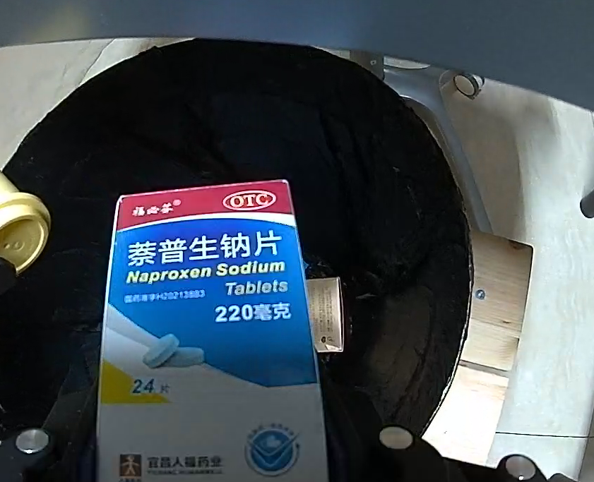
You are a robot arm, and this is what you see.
Is there a Naproxen Sodium tablet box in view? Write 1 for yes and 0 for no.
=> 1
From the camera, how far is the spot at column 474, row 356? Measure in cm. Number only.
=> 37.1
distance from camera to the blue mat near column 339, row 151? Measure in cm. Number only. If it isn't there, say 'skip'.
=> skip
